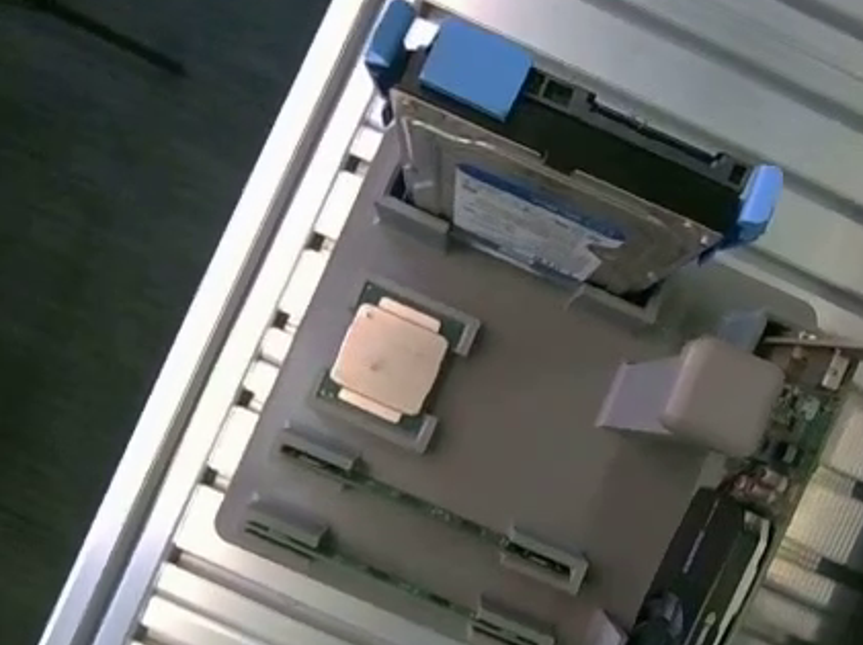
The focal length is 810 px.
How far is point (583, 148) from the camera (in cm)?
22.1
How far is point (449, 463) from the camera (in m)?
0.366
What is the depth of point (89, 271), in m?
1.204
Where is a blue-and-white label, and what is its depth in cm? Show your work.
Pixel: (533, 230)
Endpoints: (455, 194), (601, 260)
Span in the image = √((601 − 455)² + (260 − 194)²) = 160 px
Real span ≈ 5.8 cm
Distance = focal length × real span / span in the image = 810 × 5.8 / 160 = 29.4 cm
